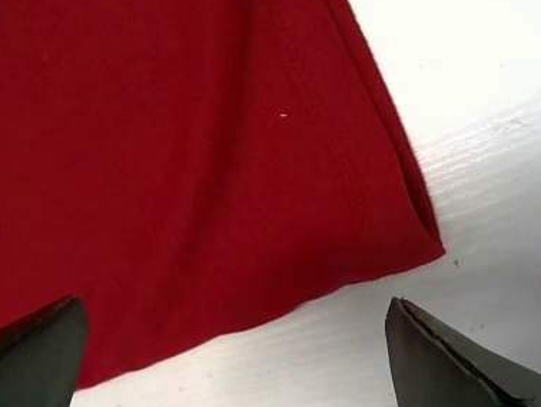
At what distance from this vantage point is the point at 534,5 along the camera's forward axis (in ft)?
0.621

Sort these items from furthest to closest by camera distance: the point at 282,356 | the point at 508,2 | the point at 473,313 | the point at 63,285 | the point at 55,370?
the point at 63,285 → the point at 282,356 → the point at 473,313 → the point at 508,2 → the point at 55,370

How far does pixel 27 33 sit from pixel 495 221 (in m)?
0.210

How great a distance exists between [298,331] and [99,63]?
14.3 cm

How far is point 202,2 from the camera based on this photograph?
223 mm

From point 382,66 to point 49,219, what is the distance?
16.7 cm

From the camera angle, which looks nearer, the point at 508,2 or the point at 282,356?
the point at 508,2

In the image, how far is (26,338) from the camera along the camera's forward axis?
11.0 centimetres

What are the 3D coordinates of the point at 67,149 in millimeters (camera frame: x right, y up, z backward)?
(-92, 24, -255)

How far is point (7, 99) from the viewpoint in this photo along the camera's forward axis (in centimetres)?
26.0

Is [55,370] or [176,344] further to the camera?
[176,344]

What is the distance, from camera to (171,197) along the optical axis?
24.3 centimetres

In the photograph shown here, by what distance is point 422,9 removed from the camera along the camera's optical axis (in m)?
0.200

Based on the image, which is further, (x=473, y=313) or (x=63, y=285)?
(x=63, y=285)

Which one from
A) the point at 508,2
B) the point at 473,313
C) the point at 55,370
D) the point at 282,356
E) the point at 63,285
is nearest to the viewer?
the point at 55,370

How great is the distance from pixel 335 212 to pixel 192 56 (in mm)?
84

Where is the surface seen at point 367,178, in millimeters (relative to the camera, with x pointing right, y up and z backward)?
(36, 9, -215)

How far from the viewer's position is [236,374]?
25.4cm

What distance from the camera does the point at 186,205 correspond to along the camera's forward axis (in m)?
0.241

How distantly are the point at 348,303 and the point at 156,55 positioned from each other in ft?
0.421

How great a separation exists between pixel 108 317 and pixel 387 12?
18.1 cm

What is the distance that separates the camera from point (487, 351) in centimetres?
10.6

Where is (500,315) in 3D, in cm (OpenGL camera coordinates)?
(8.7, -4.3, -21.1)
